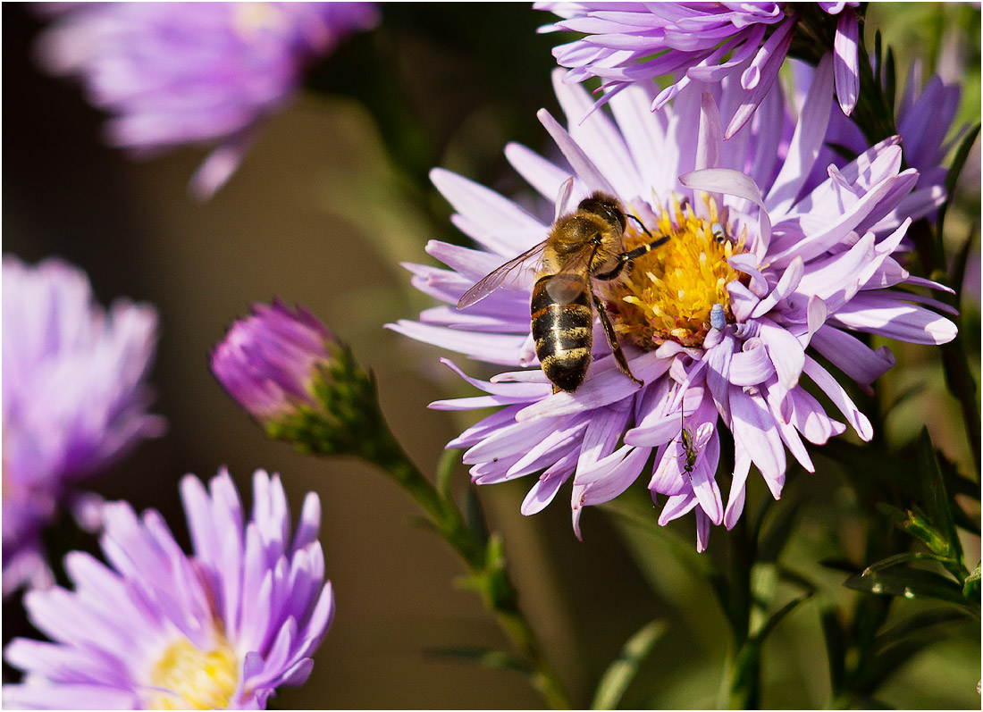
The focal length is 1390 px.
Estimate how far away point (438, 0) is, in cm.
12.6
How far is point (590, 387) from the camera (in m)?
0.082
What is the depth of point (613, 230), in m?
0.093
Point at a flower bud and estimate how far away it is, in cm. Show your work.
Pixel: (298, 380)
Edges: (231, 327), (369, 445)
Size in pixels = sqrt((369 - 231)^2 + (445 - 327)^2) = 182 px
Actual size ≈ 1.2 cm
Depth = focal length * actual size / size in pixels = 1390 * 1.2 / 182 = 9.2 cm
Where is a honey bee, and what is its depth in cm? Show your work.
Pixel: (571, 286)
Edges: (553, 392), (599, 191)
Size in pixels = sqrt((599 - 553)^2 + (392 - 191)^2) = 206 px
Actual size ≈ 1.3 cm
Depth = focal length * actual size / size in pixels = 1390 * 1.3 / 206 = 8.8 cm
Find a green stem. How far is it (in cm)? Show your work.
Pixel: (472, 557)
Edges: (377, 428), (572, 705)
Size in pixels = sqrt((572 - 377)^2 + (705 - 428)^2) = 339 px
Actual size ≈ 2.2 cm
Depth = focal length * actual size / size in pixels = 1390 * 2.2 / 339 = 9.0 cm
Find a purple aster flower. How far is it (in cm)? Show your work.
Pixel: (686, 300)
Edges: (434, 406), (914, 183)
Size in pixels = sqrt((914 - 434)^2 + (406 - 183)^2) = 529 px
Actual size ≈ 3.1 cm
Depth = focal length * actual size / size in pixels = 1390 * 3.1 / 529 = 8.1 cm
